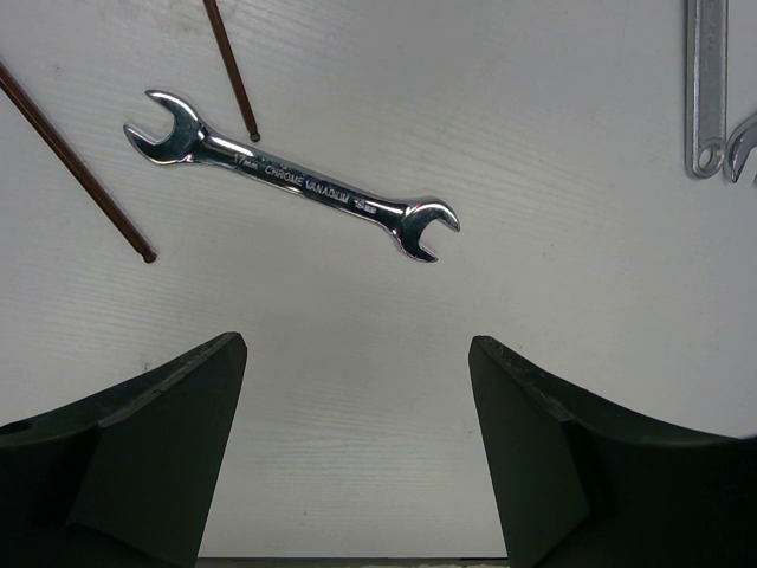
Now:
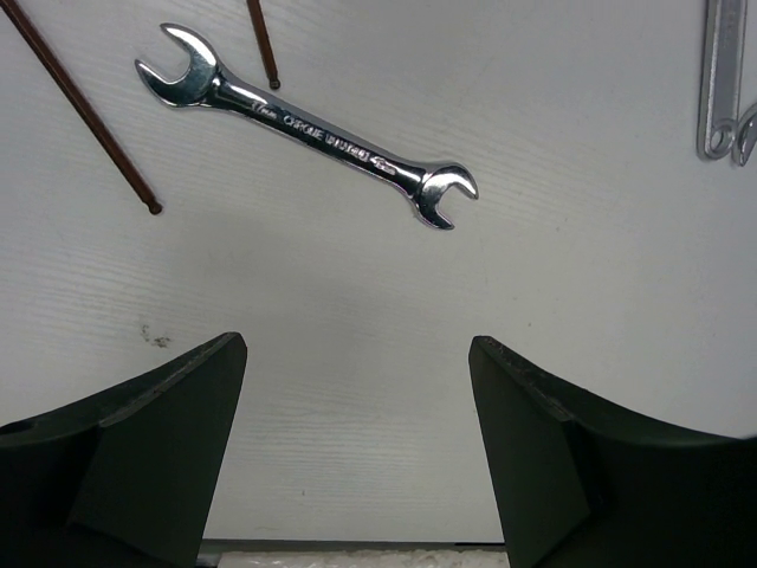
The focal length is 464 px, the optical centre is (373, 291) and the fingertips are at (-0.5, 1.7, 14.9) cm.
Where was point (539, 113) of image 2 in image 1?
[518, 144]
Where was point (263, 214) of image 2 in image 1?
[251, 257]
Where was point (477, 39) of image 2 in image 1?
[451, 79]
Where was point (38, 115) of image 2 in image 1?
[38, 180]
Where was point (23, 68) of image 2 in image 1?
[24, 139]
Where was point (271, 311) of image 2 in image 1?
[264, 345]
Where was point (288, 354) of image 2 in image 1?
[282, 384]
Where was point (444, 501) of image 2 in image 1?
[445, 518]
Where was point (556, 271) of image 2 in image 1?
[545, 295]
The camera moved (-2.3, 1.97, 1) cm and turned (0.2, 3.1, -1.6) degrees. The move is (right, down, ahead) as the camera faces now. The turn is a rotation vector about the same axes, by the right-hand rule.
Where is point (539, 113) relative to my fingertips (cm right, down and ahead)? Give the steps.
Same point in image 1: (518, 144)
Lens distortion: small
Corrected for the turn = (518, 144) rotated by (-0.2, -3.1, 1.6) degrees = (495, 152)
Shift in x = 495 - 539 = -44 px
Pixels from centre = 495 - 373 = 122 px
Depth = (focal length * move right - pixels from centre * move ahead) / shift = (464 * (-2.3) - 122 * 1) / (-44) = (-1067.2 - 122) / (-44) = -1189.2 / (-44) = 27.0 cm
Right of the camera: about 9.8 cm
Down from the camera: about -10.5 cm
From the fingertips = (right, down, depth) - fingertips = (9.8, -10.5, 27.0) - (-0.5, 1.7, 14.9) = (10.3, -12.2, 12.1) cm
Between the fingers? no
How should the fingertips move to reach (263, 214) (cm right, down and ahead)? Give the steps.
Same point in image 1: (251, 257)
Lens distortion: small
Corrected for the turn = (251, 257) rotated by (-0.2, -3.1, 1.6) degrees = (225, 254)
Shift in y = 254 - 214 = 40 px
Pixels from centre = 254 - 291 = -37 px
Depth = (focal length * move down - pixels from centre * move ahead) / shift = (464 * 1.97 - (-37) * 1) / 40 = (914.08 - (-37)) / 40 = 951.08 / 40 = 23.8 cm
Right of the camera = (x - centre x) * depth / focal length = (263 - 373) * 23.8 / 464 = -5.6 cm
Down from the camera = (y - centre y) * depth / focal length = (214 - 291) * 23.8 / 464 = -3.9 cm
From the fingertips = (right, down, depth) - fingertips = (-5.6, -3.9, 23.8) - (-0.5, 1.7, 14.9) = (-5.1, -5.6, 8.9) cm
Between the fingers? no
